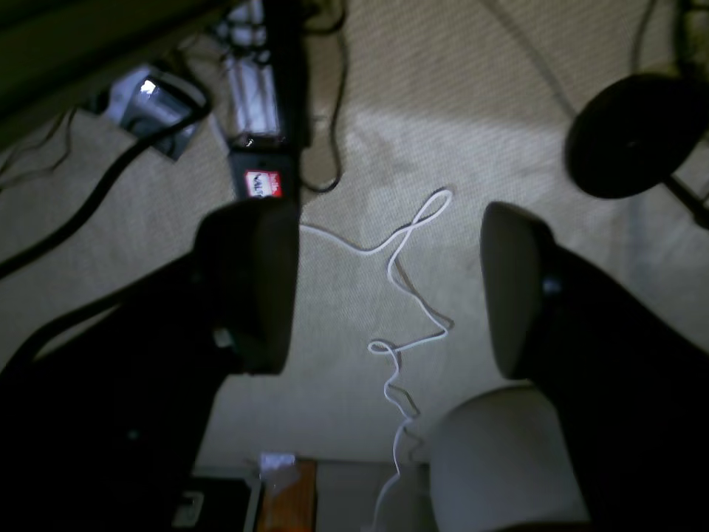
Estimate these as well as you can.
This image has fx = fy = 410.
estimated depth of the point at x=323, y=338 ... 1012 mm
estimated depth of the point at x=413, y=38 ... 561 mm
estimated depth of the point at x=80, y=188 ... 794 mm
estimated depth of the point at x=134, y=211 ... 817 mm
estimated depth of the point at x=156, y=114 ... 666 mm
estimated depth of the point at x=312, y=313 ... 957 mm
